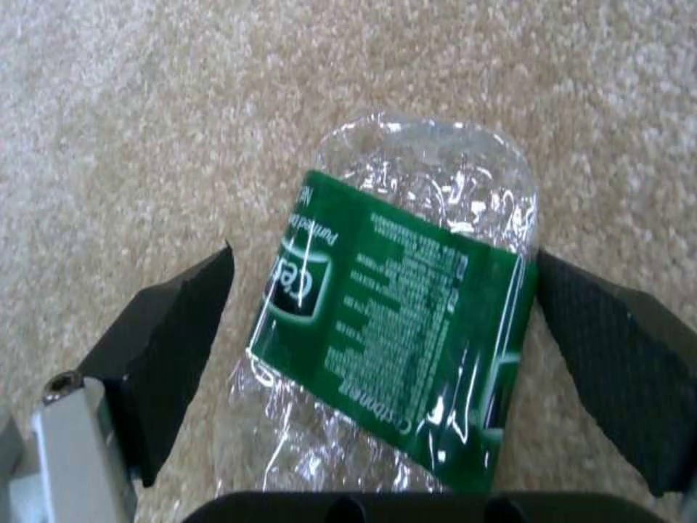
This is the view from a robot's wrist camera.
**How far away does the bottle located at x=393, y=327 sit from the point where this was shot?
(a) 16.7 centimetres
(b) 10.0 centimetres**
b

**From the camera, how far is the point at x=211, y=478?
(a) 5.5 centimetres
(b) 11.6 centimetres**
b

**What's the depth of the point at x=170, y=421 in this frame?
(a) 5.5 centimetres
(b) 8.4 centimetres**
b

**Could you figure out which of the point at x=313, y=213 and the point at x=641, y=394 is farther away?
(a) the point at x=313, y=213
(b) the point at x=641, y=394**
a

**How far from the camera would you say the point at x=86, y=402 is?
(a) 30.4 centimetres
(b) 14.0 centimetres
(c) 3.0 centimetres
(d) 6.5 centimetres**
d

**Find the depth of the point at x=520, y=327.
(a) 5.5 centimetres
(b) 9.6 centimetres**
b

